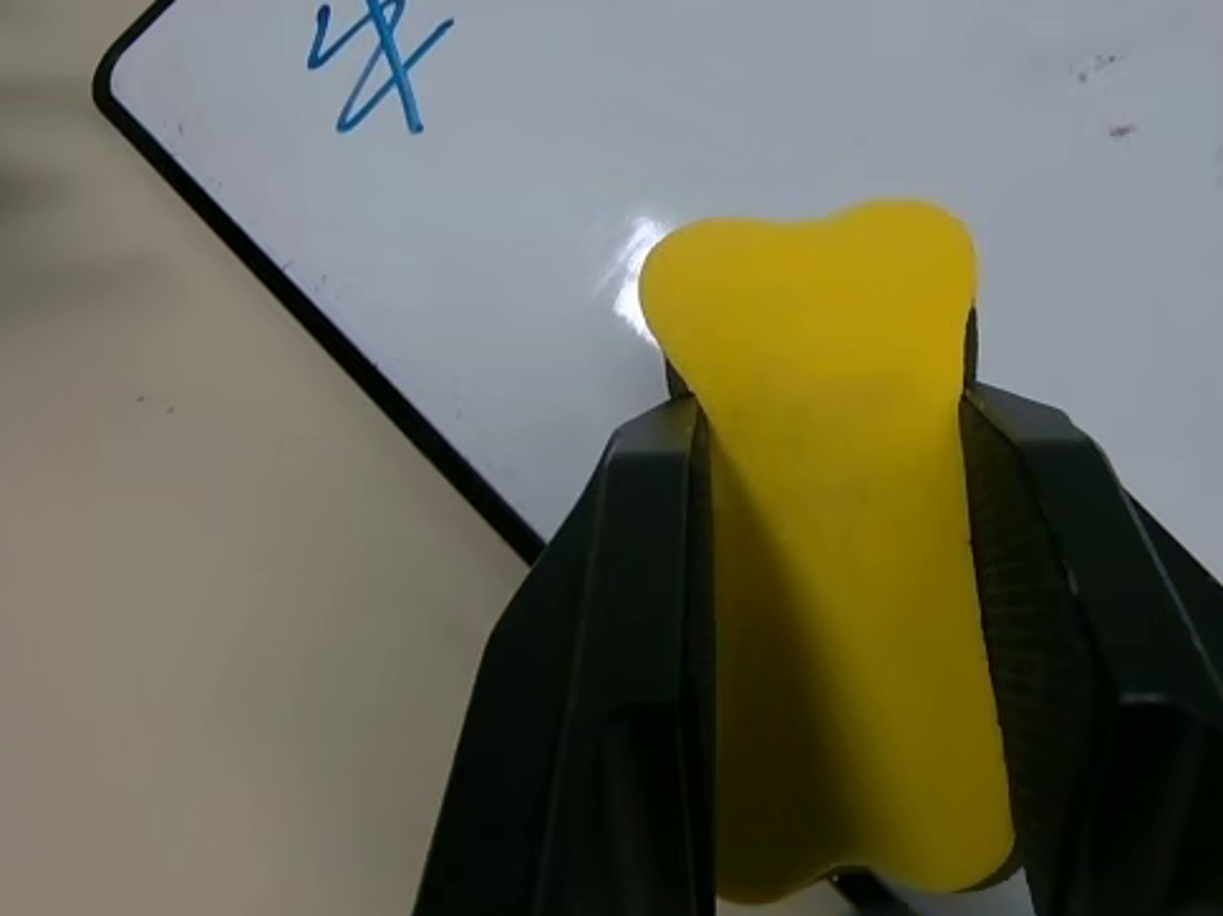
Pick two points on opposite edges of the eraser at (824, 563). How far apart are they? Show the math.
Real size: about 6.3 cm
Edge pixels: (803, 222), (844, 867)
Size in pixels = sqrt((844 - 803)^2 + (867 - 222)^2) = 646 px
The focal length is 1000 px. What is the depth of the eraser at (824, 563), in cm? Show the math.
Distance from the camera = focal length * real size / size in pixels = 1000 * 6.3 / 646 = 9.8 cm
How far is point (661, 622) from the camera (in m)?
0.07
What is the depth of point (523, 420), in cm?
17.4
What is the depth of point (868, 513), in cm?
9.1
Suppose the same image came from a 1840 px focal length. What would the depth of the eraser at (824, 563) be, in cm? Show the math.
Distance from the camera = focal length * real size / size in pixels = 1840 * 6.3 / 646 = 17.9 cm
